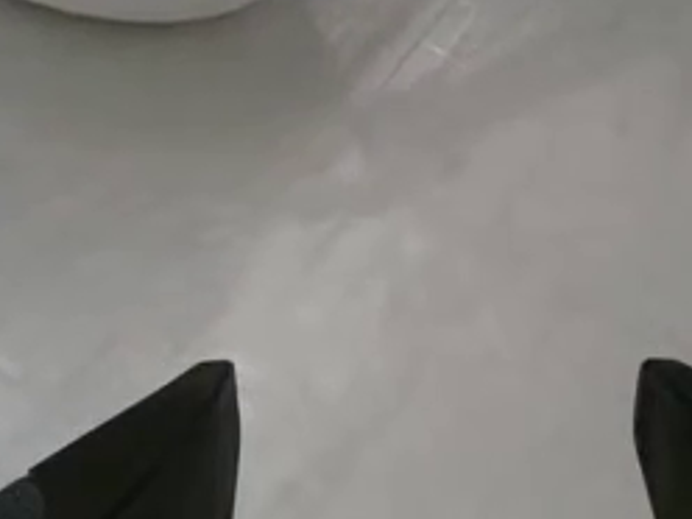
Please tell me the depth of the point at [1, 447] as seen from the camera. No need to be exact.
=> approx. 17 centimeters
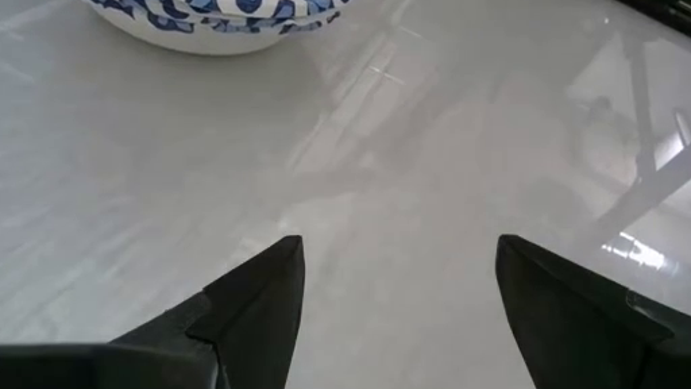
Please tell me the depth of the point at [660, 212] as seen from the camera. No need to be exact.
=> approx. 29 centimeters
